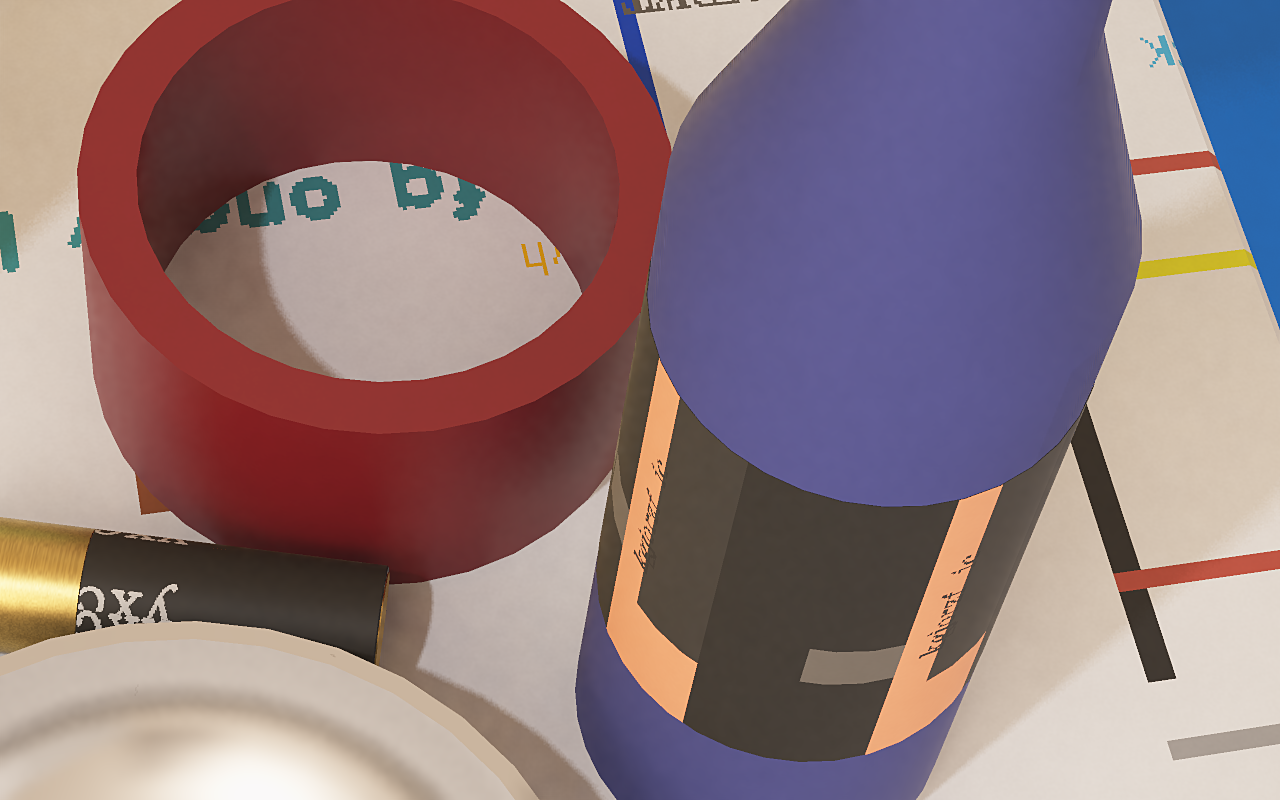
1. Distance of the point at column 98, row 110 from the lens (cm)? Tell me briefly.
About 49.9 centimetres.
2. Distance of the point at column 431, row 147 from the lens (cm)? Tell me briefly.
About 55.3 centimetres.
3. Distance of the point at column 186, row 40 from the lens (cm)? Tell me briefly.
About 50.8 centimetres.
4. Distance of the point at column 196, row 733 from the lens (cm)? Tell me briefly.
About 47.9 centimetres.
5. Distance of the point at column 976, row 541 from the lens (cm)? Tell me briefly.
About 41.2 centimetres.
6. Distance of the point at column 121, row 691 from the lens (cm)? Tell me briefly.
About 47.4 centimetres.
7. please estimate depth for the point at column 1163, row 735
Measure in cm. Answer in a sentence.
It's roughly 51.4 centimetres from the lens.
